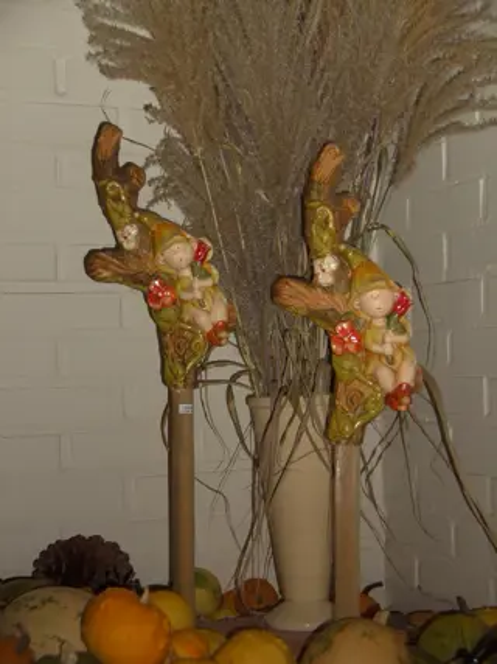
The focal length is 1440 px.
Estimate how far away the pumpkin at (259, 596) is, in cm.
230.0
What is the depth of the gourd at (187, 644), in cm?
200.0
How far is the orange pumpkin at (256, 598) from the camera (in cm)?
230.0
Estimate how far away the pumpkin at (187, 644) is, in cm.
200.0
